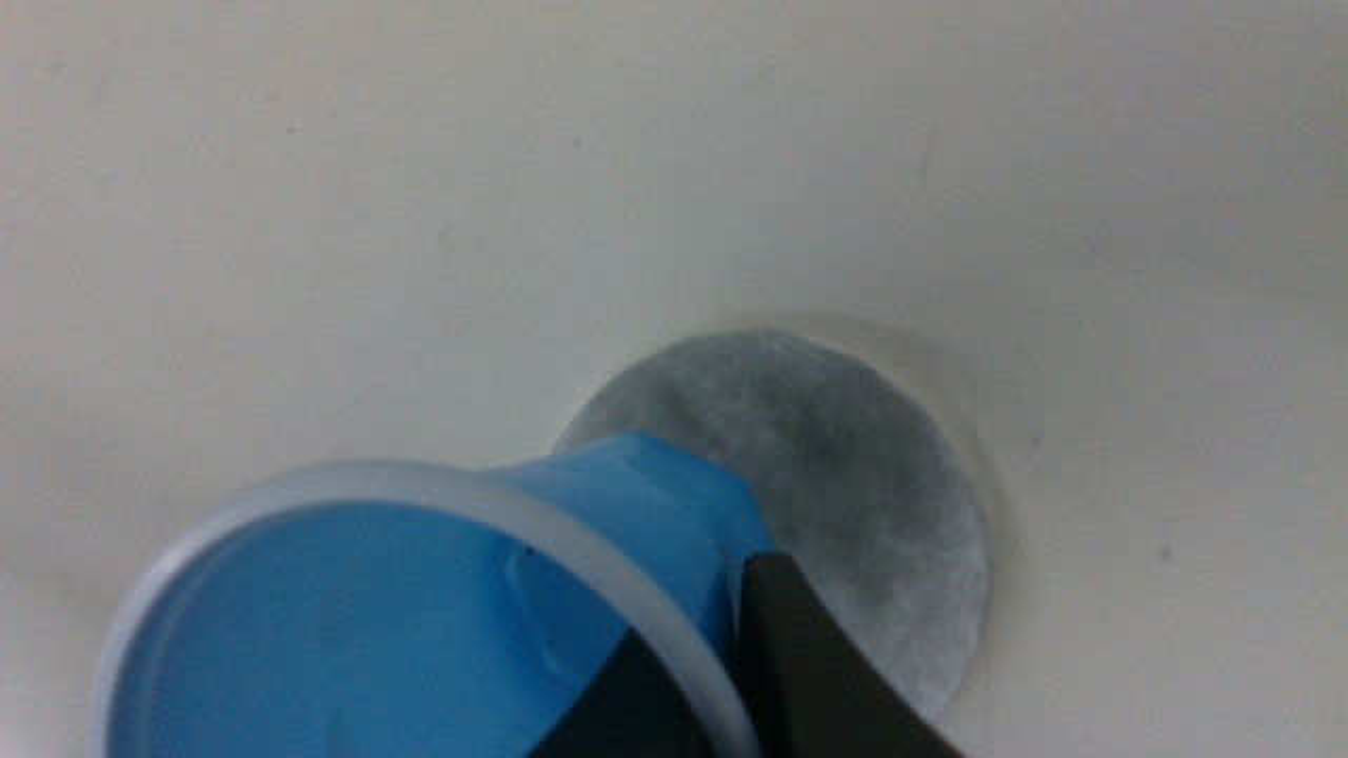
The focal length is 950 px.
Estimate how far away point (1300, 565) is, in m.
0.17
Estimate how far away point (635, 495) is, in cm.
16.7
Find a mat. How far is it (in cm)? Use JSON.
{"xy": [843, 474], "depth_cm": 17.4}
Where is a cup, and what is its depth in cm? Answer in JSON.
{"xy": [403, 613], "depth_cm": 15.2}
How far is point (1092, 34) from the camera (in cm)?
17.9
